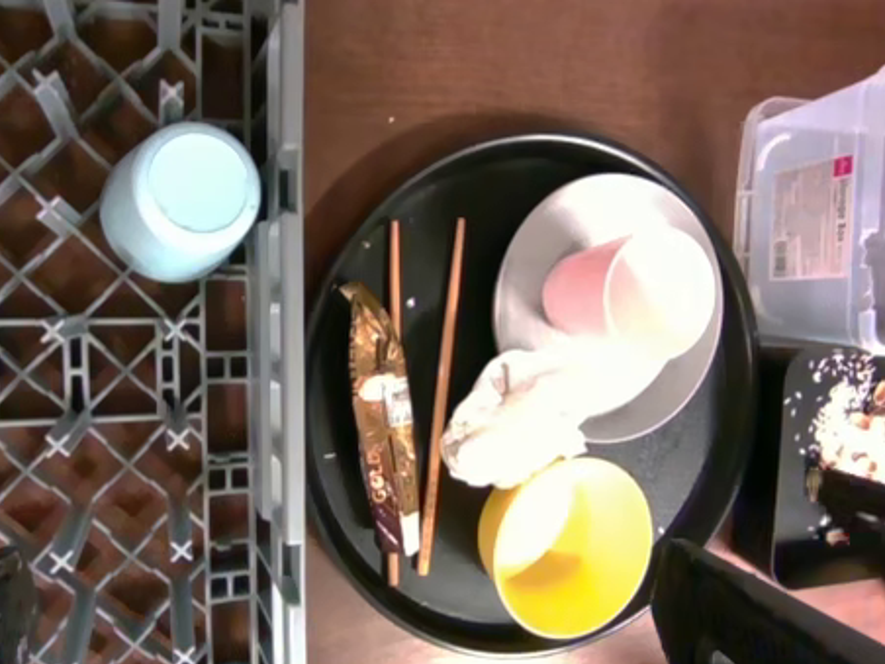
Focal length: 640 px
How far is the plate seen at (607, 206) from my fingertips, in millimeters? about 411 mm
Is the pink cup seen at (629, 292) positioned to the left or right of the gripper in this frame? right
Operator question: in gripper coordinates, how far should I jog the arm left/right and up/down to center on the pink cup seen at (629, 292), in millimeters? right: 161 mm; down: 57 mm
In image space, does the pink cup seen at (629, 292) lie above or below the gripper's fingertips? above
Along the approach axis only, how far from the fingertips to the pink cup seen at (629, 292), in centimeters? about 27.4 cm
